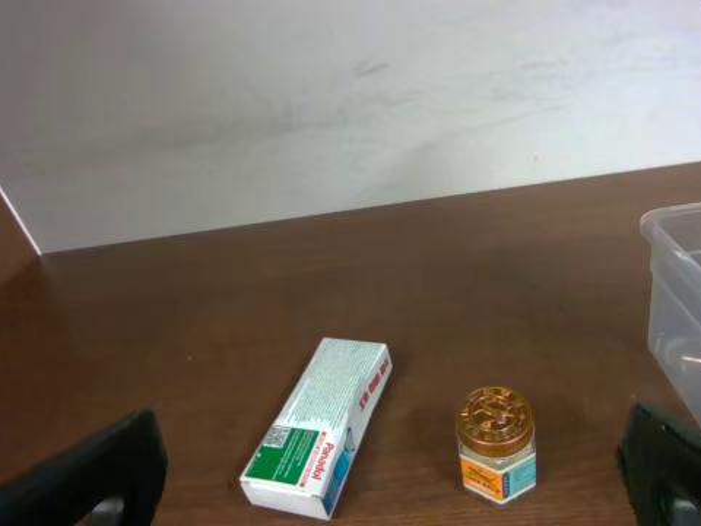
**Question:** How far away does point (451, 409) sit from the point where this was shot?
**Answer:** 12.1 inches

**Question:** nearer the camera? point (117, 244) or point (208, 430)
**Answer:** point (208, 430)

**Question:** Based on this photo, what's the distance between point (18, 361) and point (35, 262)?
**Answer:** 10.8 inches

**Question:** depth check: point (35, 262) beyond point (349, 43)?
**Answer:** yes

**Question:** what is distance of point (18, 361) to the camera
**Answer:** 18.9 inches

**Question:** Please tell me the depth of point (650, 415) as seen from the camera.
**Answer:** 3.2 inches

